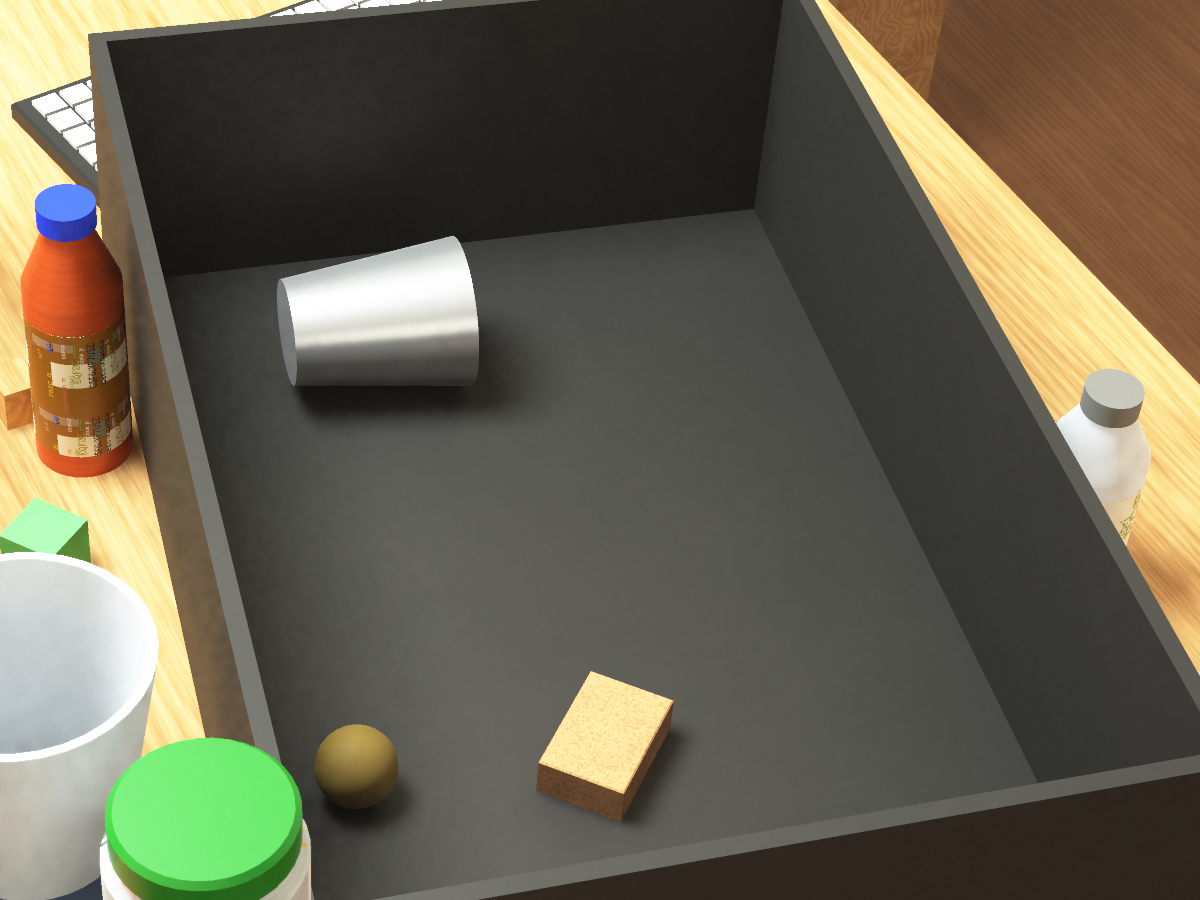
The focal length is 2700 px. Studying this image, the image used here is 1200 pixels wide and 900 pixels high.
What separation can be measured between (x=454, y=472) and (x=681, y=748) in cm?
22.2

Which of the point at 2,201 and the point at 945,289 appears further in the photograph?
the point at 2,201

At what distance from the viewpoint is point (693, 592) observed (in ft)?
4.604

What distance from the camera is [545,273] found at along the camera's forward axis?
1583 mm

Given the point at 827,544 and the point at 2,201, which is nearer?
the point at 827,544

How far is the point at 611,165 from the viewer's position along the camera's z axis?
5.211ft

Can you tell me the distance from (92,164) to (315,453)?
0.271 metres

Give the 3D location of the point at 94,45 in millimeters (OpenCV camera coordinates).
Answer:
(-268, -215, 1432)

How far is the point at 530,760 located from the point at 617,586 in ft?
0.418

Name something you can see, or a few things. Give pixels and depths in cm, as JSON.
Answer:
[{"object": "ball", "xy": [356, 766], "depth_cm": 125.7}, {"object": "cup", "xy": [383, 320], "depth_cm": 144.3}]

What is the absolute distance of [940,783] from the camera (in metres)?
1.321

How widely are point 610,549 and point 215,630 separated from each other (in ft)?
0.958

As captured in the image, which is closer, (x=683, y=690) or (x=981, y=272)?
(x=683, y=690)

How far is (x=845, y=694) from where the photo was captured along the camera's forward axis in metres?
1.359

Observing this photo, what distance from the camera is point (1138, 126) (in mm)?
3010

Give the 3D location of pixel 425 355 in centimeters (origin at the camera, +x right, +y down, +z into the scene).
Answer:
(-9.4, -5.1, 145.4)

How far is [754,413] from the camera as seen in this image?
1507 millimetres

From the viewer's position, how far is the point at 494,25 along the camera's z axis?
4.910ft
